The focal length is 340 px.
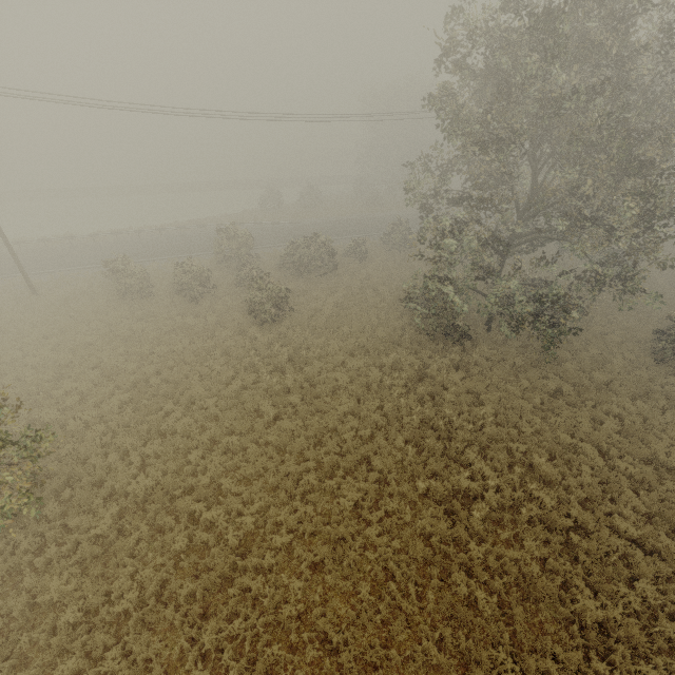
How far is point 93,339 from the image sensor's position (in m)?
18.6

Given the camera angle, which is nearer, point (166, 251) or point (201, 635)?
point (201, 635)

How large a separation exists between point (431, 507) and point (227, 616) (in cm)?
643

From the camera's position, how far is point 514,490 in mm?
11281

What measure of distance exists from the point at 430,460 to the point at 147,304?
1957 cm

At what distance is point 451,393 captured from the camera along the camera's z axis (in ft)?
50.0

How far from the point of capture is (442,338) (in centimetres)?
1900

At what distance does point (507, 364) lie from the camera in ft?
56.7

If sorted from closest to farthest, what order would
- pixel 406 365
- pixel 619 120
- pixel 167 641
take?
1. pixel 167 641
2. pixel 619 120
3. pixel 406 365

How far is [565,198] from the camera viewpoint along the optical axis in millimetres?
14430

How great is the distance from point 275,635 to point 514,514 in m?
7.73

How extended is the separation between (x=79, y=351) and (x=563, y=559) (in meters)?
22.1

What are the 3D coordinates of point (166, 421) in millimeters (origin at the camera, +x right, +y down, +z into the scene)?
(-6919, 3385, 13625)

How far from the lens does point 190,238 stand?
34.2 metres

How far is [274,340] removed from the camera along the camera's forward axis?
1823cm

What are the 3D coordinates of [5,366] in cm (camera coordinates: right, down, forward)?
(-1642, 144, 1670)

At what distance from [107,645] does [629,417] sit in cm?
1928

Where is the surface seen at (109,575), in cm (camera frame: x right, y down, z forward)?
(-636, 663, 941)

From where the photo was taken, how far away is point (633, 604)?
8500 mm

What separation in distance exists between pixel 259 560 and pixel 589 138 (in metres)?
18.0

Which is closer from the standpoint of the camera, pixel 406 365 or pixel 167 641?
pixel 167 641

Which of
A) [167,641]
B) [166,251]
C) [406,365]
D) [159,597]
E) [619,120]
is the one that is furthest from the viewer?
[166,251]

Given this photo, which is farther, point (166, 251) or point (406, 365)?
point (166, 251)
